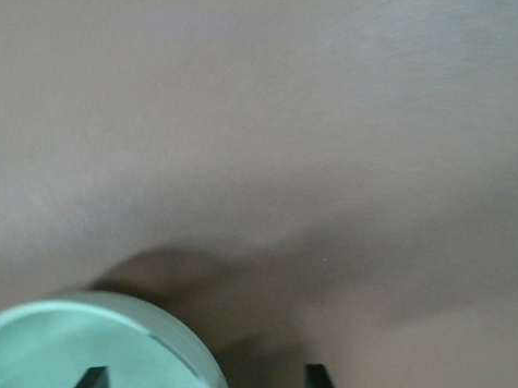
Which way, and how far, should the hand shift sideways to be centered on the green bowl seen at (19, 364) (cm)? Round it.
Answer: Left 9 centimetres.
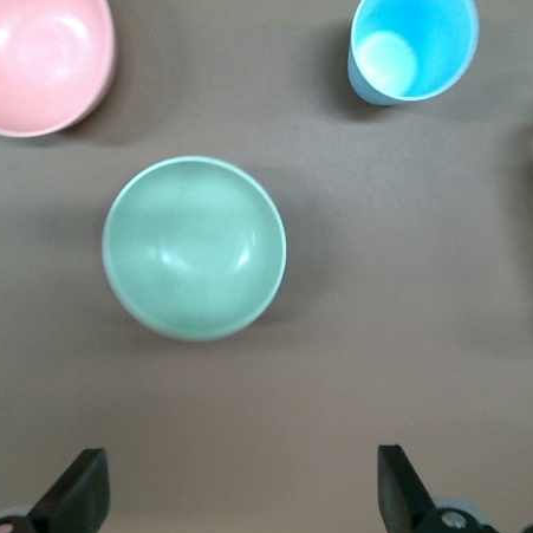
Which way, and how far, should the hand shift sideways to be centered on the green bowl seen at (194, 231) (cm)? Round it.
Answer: Left 5 centimetres.
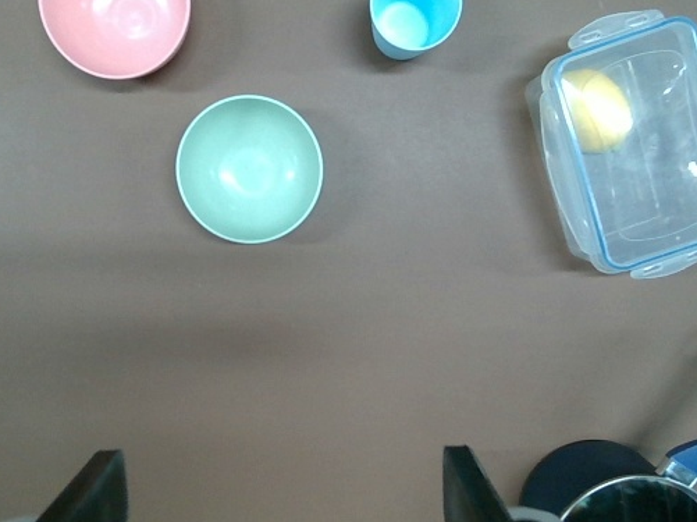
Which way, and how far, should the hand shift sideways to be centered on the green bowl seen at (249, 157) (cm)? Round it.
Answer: Left 6 centimetres.
